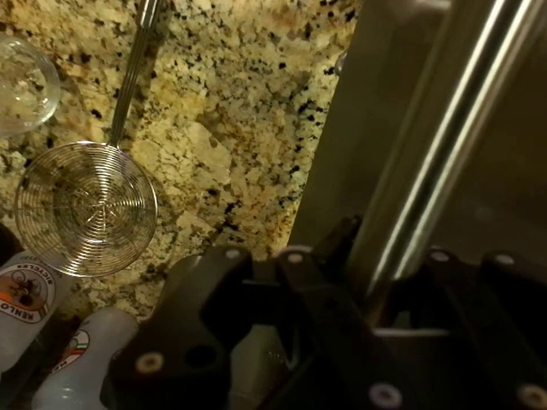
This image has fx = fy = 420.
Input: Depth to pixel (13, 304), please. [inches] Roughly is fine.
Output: Looks like 17in.
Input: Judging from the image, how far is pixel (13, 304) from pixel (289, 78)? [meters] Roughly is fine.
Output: 0.35m
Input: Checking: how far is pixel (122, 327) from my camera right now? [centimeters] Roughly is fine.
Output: It's about 51cm away.
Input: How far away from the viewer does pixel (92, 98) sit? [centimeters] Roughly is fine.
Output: Estimated at 43cm.
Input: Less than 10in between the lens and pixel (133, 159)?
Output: No.
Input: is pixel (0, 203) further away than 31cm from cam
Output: Yes.
